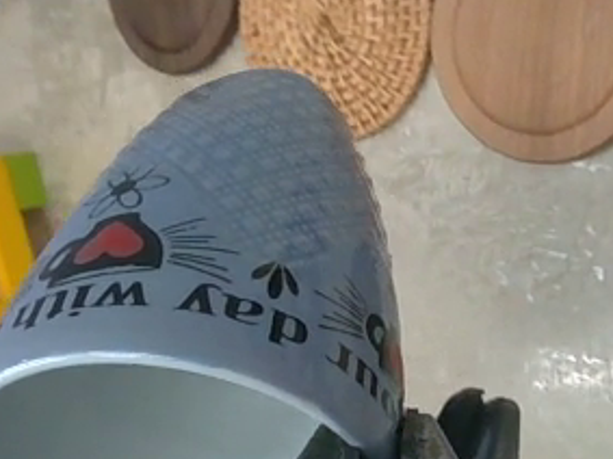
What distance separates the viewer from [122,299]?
0.380 feet

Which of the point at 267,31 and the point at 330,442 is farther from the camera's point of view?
the point at 267,31

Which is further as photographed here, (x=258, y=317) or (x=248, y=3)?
(x=248, y=3)

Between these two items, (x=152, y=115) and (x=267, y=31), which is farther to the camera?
(x=152, y=115)

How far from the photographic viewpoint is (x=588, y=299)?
307mm

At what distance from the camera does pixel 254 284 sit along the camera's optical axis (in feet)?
0.397

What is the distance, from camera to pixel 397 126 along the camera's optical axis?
35.0 cm

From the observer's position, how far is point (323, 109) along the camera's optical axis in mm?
170

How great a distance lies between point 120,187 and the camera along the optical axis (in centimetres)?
14.0

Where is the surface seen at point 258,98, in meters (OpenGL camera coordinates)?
(-0.008, 0.024, -0.163)

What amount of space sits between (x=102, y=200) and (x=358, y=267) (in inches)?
1.64

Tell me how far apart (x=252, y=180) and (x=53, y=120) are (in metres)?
0.390

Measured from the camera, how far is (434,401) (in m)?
0.361

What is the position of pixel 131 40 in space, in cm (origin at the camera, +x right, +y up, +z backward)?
(-8.4, 9.1, -43.9)

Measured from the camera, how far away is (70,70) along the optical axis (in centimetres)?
48.3

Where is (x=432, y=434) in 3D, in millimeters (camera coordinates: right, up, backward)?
(19, -31, -127)

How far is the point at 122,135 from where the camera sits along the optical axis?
466 millimetres

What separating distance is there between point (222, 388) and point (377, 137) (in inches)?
8.05

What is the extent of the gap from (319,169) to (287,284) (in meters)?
0.032

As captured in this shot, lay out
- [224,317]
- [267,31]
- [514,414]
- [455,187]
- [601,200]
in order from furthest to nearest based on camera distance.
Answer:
[267,31] → [455,187] → [601,200] → [514,414] → [224,317]

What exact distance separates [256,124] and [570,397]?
21.4cm

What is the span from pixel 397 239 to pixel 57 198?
0.783 feet

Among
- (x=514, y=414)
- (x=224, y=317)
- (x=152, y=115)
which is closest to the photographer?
(x=224, y=317)
